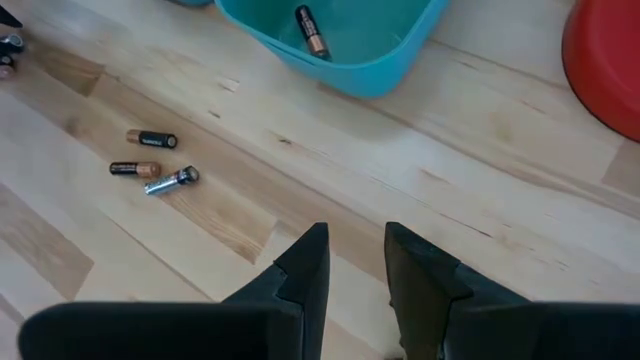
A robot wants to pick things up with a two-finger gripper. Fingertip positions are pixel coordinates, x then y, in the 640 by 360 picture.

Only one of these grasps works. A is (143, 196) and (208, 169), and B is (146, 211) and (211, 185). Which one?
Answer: A

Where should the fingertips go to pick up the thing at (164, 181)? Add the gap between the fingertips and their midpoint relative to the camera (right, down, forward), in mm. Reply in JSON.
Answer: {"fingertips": [[171, 166], [179, 200]], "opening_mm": 34, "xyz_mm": [-136, -1, 298]}

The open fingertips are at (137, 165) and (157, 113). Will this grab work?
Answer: No

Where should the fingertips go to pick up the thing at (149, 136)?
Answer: [[150, 154], [158, 126]]

